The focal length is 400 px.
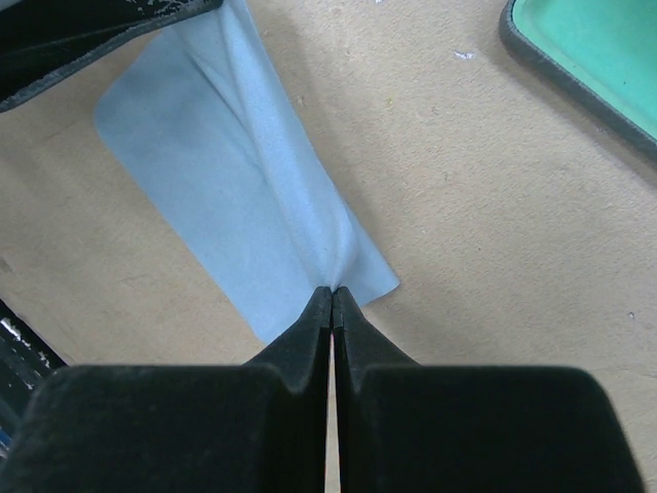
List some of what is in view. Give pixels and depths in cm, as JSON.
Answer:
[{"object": "light blue cloth", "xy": [226, 175], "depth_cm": 16.7}]

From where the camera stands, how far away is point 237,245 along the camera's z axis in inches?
6.89

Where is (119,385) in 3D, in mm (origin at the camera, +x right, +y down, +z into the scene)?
(-18, 11, 34)

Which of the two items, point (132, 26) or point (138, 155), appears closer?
point (132, 26)

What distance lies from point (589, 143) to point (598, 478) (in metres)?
0.144

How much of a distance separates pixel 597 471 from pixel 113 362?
22.5cm

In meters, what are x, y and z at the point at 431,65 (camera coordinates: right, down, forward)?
(0.035, -0.067, 0.144)

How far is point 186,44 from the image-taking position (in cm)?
15.2

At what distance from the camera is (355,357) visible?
83 mm

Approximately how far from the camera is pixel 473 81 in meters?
0.143

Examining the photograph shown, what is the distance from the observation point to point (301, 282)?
17.3 cm

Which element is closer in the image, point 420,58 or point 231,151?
point 420,58

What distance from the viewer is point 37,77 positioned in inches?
4.43

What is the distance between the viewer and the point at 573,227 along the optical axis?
150 mm

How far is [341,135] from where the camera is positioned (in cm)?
15.6

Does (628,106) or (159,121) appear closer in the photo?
(628,106)

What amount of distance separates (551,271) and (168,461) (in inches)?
6.25

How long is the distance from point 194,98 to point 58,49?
0.176ft
